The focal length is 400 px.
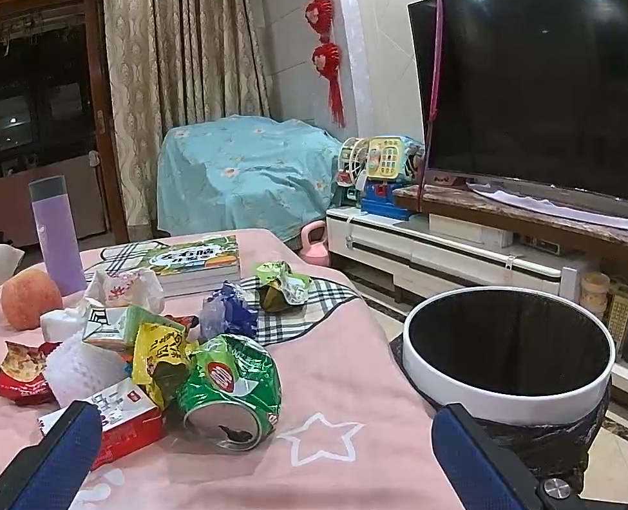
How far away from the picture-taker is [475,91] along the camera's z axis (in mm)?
1240

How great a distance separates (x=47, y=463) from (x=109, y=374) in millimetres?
237

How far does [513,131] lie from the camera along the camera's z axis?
1170 mm

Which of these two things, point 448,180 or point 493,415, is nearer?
point 493,415

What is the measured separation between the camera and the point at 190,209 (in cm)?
202.9

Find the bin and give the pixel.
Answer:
[507,393]

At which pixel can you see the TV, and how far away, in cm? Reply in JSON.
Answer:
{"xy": [572, 93], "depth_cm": 94.4}

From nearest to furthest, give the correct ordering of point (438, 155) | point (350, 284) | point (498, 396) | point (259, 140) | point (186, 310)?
1. point (498, 396)
2. point (186, 310)
3. point (350, 284)
4. point (438, 155)
5. point (259, 140)

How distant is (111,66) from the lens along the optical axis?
6.746 feet

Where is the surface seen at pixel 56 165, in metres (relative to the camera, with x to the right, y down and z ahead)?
(-2.416, -0.917, 3.147)

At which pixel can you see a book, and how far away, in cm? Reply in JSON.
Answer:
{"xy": [189, 257], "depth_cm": 59.0}

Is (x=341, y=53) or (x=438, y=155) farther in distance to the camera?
(x=341, y=53)

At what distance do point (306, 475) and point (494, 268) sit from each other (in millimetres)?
1081

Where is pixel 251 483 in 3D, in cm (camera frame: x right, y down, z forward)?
(-3.5, 13.7, 20.8)

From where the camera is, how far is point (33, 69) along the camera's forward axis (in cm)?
269.8

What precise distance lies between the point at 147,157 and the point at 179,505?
2.485 m

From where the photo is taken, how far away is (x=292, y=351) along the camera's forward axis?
0.361 metres

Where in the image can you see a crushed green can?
(230,389)

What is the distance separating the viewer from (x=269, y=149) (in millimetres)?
1971

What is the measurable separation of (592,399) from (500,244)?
40.89 inches

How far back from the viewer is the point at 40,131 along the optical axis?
2.972 metres
